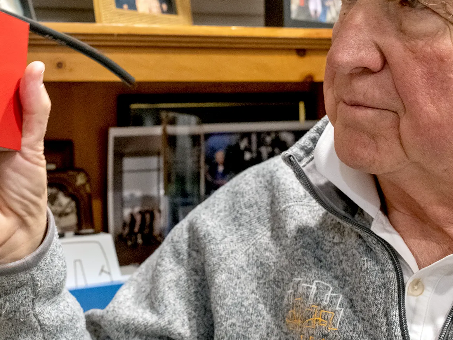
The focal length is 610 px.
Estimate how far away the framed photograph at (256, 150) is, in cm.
145.6
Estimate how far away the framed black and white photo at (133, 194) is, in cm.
139.0
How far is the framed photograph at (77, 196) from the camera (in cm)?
132.1
